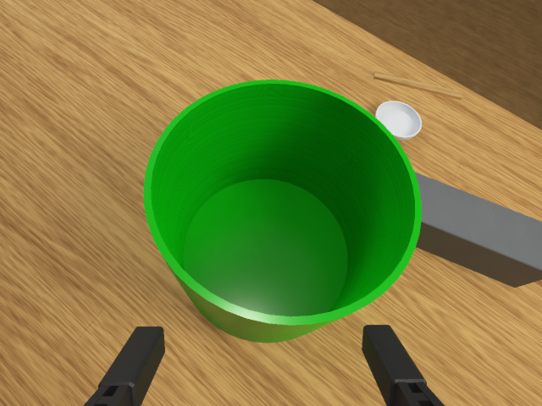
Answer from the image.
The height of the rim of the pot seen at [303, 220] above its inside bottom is 116 mm.
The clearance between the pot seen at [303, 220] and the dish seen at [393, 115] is 106 mm.
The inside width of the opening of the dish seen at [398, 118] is 47 mm.
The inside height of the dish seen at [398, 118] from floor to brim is 8 mm.
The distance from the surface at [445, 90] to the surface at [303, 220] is 250 mm.
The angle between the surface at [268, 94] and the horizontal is 90 deg.
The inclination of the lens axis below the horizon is 62 deg.
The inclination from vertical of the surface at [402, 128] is 90 deg.
